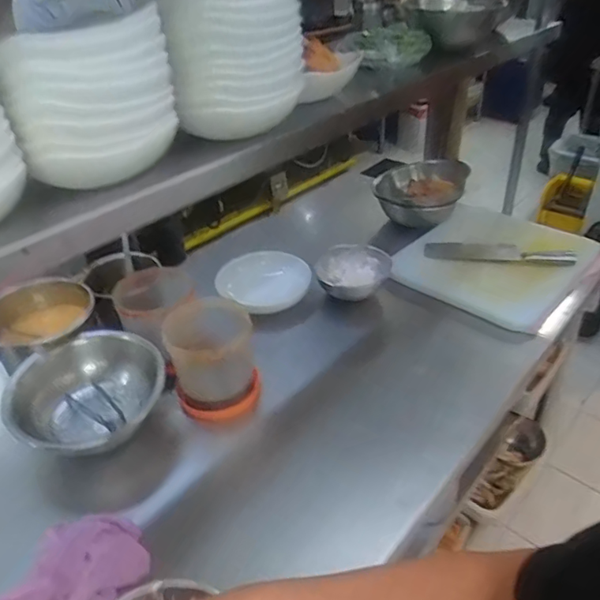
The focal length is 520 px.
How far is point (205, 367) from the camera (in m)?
0.834
